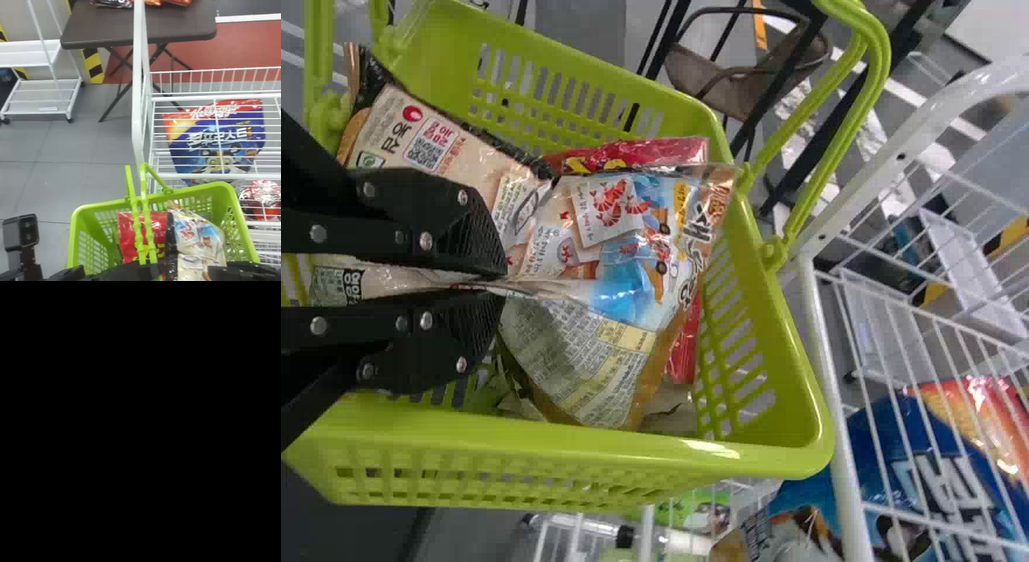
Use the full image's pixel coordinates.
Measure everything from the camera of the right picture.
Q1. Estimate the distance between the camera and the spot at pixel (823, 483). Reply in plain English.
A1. The camera is separated from the spot at pixel (823, 483) by 0.394 m.

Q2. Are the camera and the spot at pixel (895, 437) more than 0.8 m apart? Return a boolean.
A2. false

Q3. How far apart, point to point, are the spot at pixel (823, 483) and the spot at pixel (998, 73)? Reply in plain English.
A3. A straight line from the spot at pixel (823, 483) to the spot at pixel (998, 73) would be 0.326 m long.

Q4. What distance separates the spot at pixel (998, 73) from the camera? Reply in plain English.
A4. The spot at pixel (998, 73) appears at a camera distance of 0.253 m.

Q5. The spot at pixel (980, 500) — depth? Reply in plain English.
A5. The spot at pixel (980, 500) lies at roughly 0.315 m from the camera.

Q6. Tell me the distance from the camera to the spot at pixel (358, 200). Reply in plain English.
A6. The camera sees the spot at pixel (358, 200) at a depth of 0.113 m.

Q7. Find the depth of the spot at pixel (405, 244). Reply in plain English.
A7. The camera is separated from the spot at pixel (405, 244) by 0.125 m.

